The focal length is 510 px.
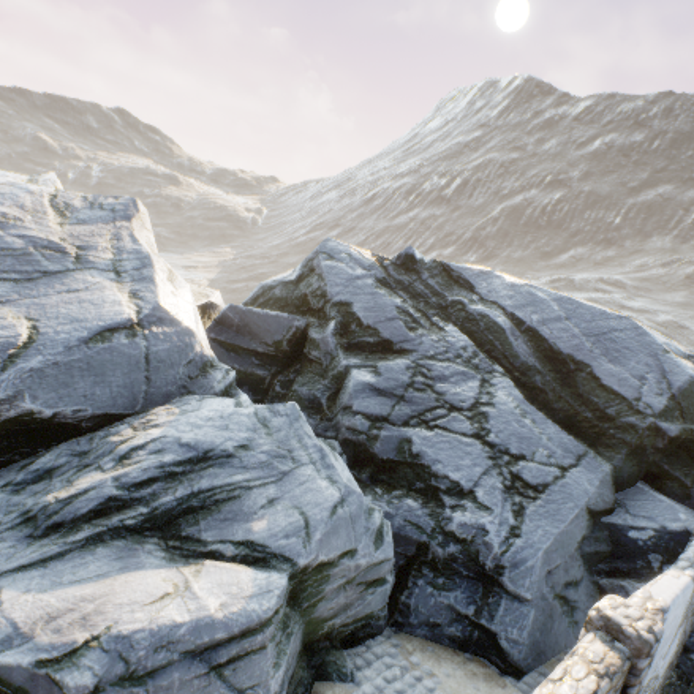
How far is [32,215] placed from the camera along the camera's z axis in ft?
45.0

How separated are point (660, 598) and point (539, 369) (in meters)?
7.57

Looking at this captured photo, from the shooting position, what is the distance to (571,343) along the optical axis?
1419cm

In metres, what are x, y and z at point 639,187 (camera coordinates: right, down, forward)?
(43.41, -23.38, 76.43)

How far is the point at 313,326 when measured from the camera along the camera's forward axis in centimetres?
1496

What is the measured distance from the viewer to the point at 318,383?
13.9 m

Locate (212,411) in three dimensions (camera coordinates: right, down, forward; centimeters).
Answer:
(-272, 135, 1022)

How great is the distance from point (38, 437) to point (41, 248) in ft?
17.5

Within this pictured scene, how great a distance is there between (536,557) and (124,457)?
7655 millimetres

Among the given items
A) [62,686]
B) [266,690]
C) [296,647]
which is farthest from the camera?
[296,647]

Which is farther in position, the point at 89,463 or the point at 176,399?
the point at 176,399

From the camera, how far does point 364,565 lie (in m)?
8.16

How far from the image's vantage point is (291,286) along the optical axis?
1777cm

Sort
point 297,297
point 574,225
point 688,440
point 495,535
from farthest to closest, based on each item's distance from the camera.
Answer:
point 574,225 → point 297,297 → point 688,440 → point 495,535

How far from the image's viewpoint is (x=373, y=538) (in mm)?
8539

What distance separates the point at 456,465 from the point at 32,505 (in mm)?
7777

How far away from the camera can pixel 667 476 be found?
12245 millimetres

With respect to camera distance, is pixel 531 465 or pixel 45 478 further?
pixel 531 465

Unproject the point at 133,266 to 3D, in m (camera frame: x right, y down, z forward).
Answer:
(-5.40, -1.99, 13.04)

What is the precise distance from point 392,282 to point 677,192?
76.4 metres

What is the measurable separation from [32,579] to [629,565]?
11850 mm

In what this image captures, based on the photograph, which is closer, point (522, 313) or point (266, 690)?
point (266, 690)

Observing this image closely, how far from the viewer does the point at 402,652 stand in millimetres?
8971
